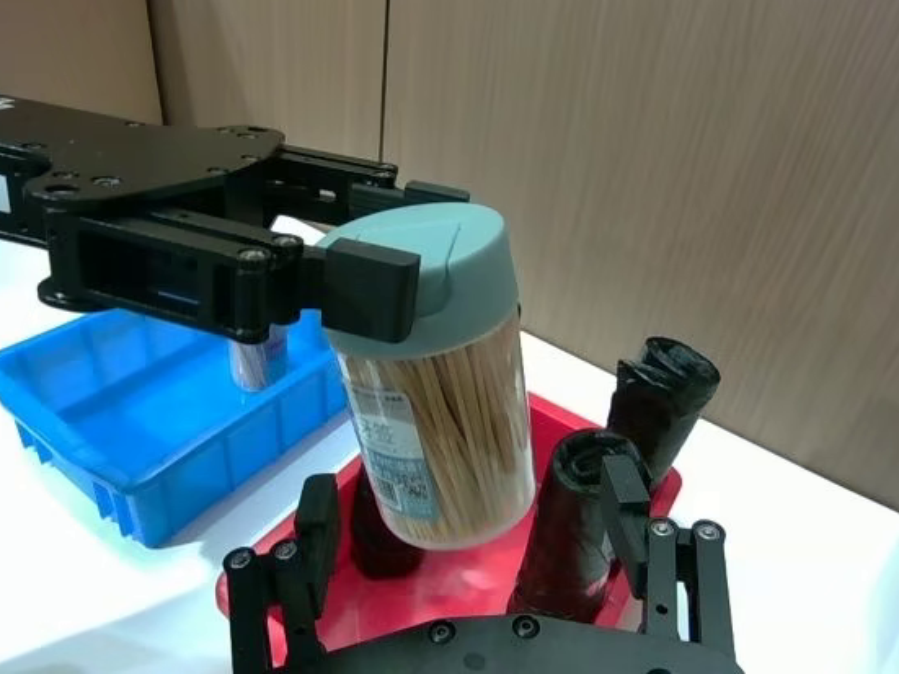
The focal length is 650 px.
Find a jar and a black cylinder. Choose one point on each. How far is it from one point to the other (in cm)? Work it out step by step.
Jar: at (438, 400), depth ≈ 15.1 cm
Black cylinder: at (663, 392), depth ≈ 36.1 cm
Offset in the image plane ≈ 12.6 cm
Depth offset = 36.1 - 15.1 = 21.0 cm
Straight-line distance = √(offset in the image plane² + depth offset²) = √(12.6² + 21.0²) = 24.5 cm
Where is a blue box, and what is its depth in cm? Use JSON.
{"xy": [123, 397], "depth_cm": 52.1}
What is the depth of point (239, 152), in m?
0.176
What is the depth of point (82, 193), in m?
0.129
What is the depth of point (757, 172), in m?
0.480
